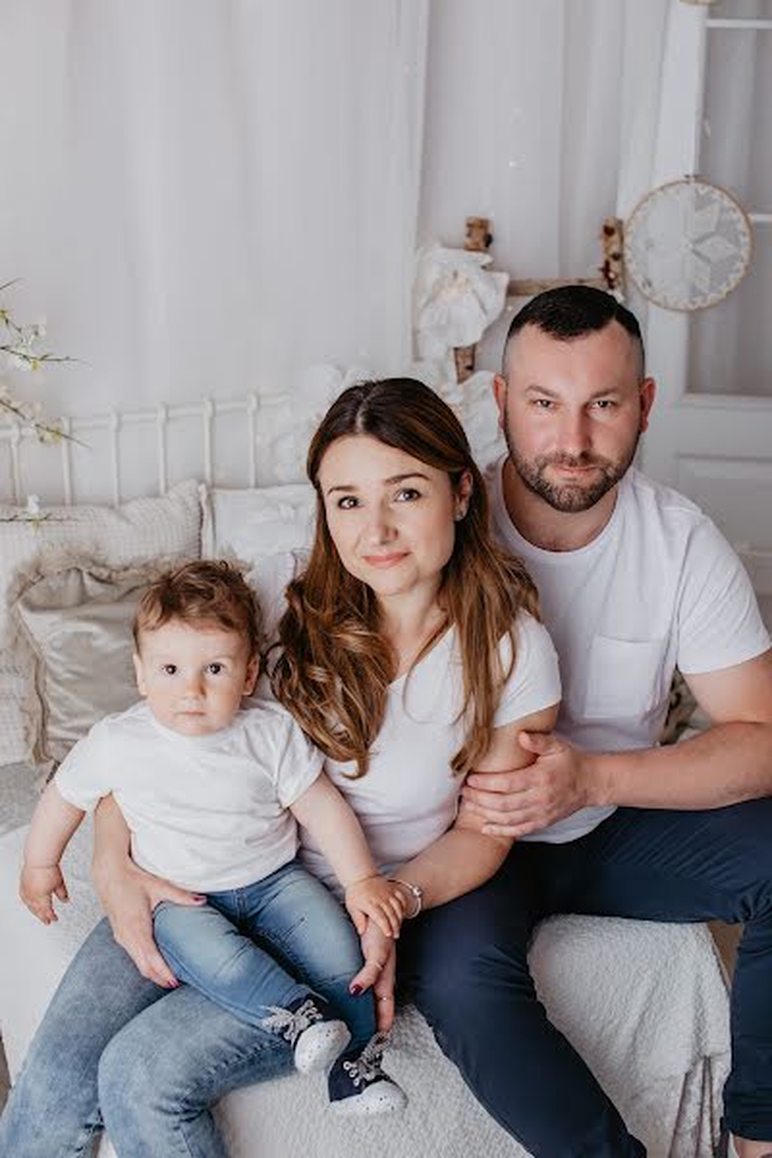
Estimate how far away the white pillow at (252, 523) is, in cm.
268.4
